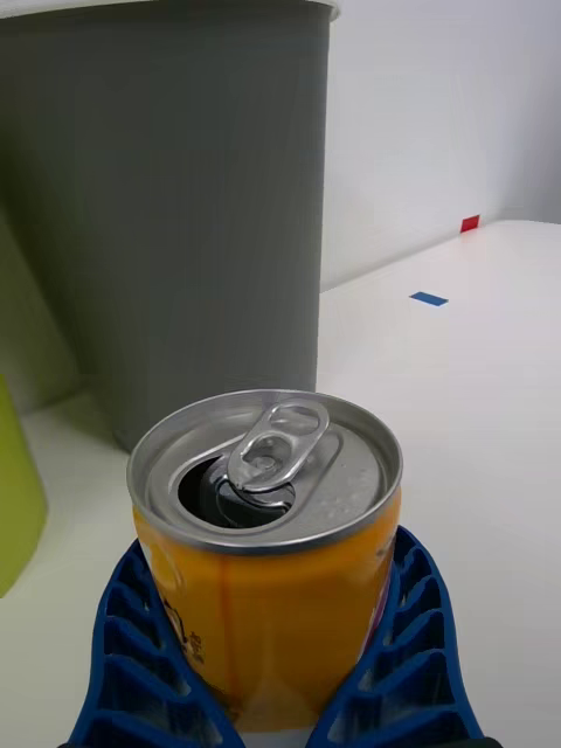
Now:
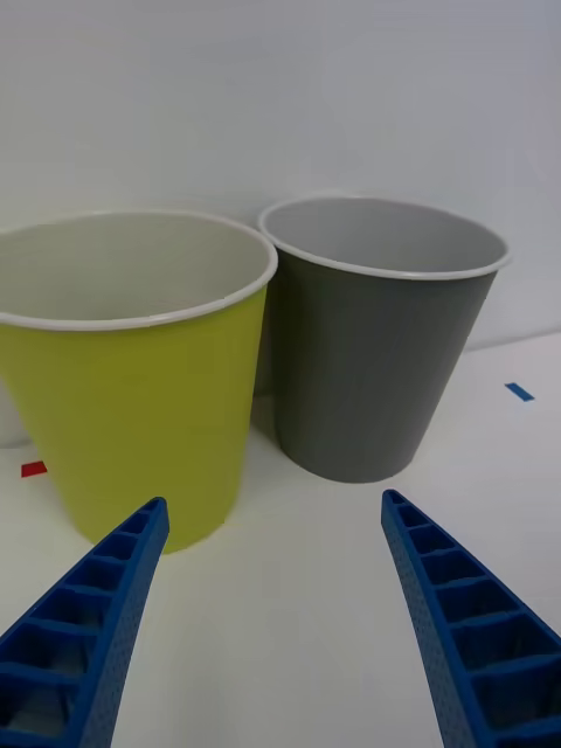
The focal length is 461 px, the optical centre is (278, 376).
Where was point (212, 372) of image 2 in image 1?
out of view
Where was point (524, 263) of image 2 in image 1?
[387, 149]
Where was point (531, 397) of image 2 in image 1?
[444, 301]
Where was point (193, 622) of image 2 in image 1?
out of view
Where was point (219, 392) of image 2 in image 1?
out of view
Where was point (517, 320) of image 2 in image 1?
[401, 227]
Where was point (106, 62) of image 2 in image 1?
out of view
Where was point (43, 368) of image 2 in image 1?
out of view
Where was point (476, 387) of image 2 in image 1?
[375, 306]
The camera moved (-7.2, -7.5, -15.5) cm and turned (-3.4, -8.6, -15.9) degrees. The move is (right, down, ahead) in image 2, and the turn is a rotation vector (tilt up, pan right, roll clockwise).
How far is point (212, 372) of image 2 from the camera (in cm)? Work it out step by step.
In image 1: out of view, so can't triangulate
Depth ≈ 28.1 cm
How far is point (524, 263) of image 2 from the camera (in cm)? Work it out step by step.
In image 1: (387, 149)
Lens distortion: small
Without the rotation = (387, 149) rotated by (3.4, 8.6, 15.9) degrees = (536, 152)
Parallax in y = 152 − 263 = -111 px
Pixels from centre = 152 − 376 = -224 px
Depth = (focal length × move down − pixels from centre × move ahead) ÷ parallax = (461 × (-7.5) − (-224) × (-15.5)) ÷ (-111) = (-3457.5 − 3472) ÷ (-111) = -6929.5 ÷ (-111) = 62.4 cm
